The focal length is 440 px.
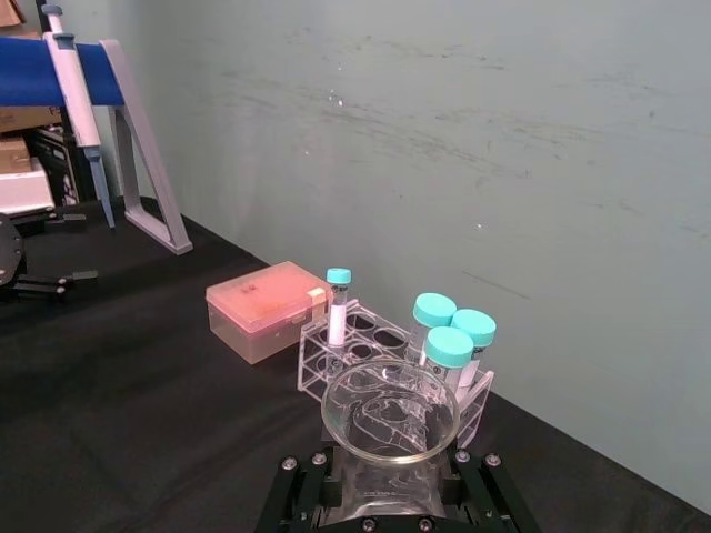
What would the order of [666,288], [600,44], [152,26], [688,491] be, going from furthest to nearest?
[152,26], [688,491], [666,288], [600,44]

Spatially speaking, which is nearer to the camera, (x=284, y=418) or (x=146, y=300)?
(x=284, y=418)

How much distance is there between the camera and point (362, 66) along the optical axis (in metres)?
0.758

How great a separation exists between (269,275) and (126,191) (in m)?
0.354

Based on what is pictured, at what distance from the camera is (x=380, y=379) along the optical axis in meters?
0.150

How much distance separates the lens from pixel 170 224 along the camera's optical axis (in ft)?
2.038

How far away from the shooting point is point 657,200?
0.541m

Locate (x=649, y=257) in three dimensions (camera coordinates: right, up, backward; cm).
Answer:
(38.4, 1.4, -56.5)

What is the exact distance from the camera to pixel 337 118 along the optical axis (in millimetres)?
830

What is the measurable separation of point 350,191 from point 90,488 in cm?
65.6

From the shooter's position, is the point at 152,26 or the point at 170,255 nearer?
the point at 170,255

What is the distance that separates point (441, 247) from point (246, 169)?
1.808 feet

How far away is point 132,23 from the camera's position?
1.198m

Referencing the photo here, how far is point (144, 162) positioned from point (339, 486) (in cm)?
57.3

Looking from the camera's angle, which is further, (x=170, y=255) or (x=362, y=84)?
(x=362, y=84)

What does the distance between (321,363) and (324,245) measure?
571mm

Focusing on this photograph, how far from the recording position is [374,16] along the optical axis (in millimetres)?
715

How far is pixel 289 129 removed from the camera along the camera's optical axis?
923mm

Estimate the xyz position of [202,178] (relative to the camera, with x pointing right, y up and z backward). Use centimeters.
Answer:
(-42.0, 24.7, -120.7)

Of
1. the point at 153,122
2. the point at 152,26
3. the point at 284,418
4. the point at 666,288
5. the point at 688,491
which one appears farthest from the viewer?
the point at 153,122

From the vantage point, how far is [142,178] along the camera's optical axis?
1.463 metres

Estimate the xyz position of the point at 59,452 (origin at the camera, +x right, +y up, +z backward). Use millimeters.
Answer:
(-236, -148, -346)

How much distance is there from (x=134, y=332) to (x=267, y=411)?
18.8 centimetres
